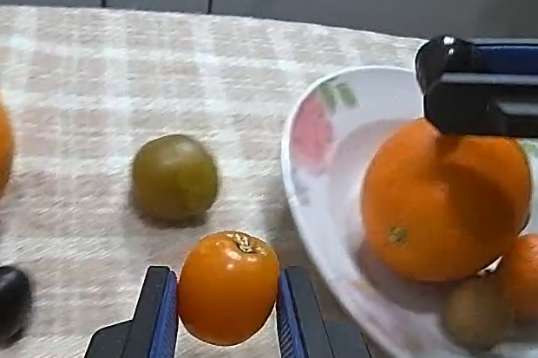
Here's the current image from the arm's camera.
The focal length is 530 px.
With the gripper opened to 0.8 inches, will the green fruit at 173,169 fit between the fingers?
Nope.
